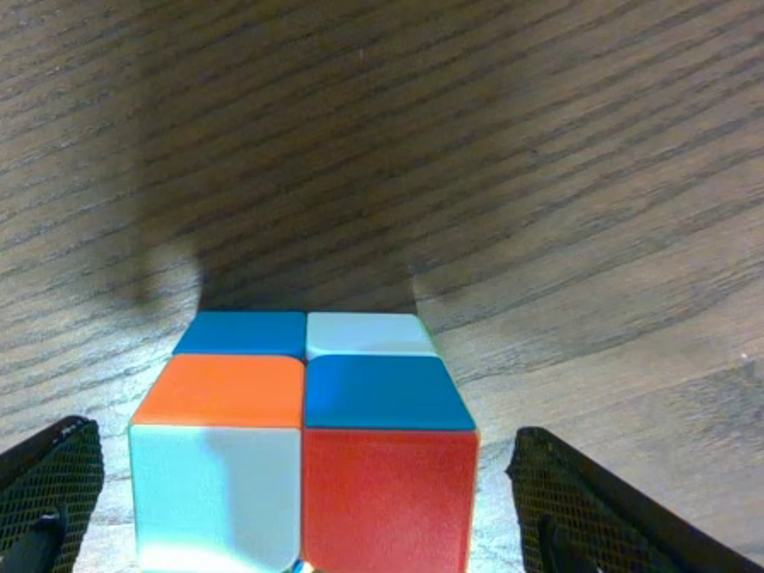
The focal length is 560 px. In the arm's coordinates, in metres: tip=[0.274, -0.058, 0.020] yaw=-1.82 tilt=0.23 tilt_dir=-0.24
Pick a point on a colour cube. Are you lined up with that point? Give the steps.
Colour cube: pixel (304, 463)
Spot straight below the gripper: (300, 466)
Error right in the picture ≈ 0.000 m
Error up in the picture ≈ 0.011 m
Picture right, in the arm's axes = (cos(yaw), sin(yaw)) = (cos(-1.82), sin(-1.82)) = (-0.247, -0.969)
Picture up, in the arm's axes = (-sin(yaw), cos(yaw)) = (0.969, -0.247)
Move = error right * picture right + error up * picture up = 0.000 * (-0.247, -0.969) + 0.011 * (0.969, -0.247) = (0.011, -0.003) m
New position = tip + move = (0.274, -0.058) + (0.011, -0.003) = (0.285, -0.061) m
Distance to move = sqrt(0.011^2 + (-0.003)^2) = 0.011 m
Lined up (within 0.02 m)? 0.011 < 0.02, so yes
